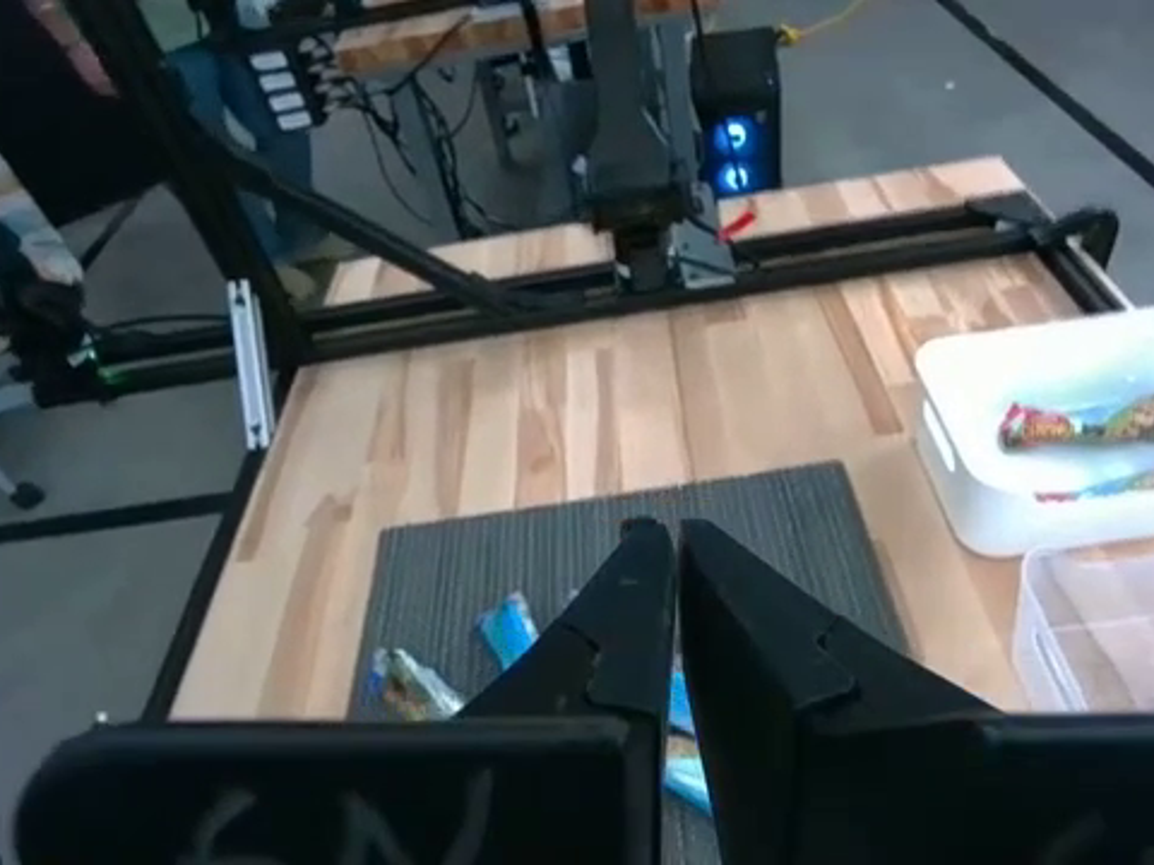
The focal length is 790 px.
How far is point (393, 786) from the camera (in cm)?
3.4
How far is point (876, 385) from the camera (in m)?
0.638
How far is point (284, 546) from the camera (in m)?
0.613
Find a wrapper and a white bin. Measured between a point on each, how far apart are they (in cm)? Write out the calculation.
Wrapper: pixel (1150, 419), depth ≈ 53.3 cm
White bin: pixel (1123, 356), depth ≈ 54.7 cm
Difference across the image ≈ 4.5 cm
Depth difference = 54.7 - 53.3 = 1.4 cm
Total distance = √(difference across the image² + depth difference²) = √(4.5² + 1.4²) = 4.7 cm
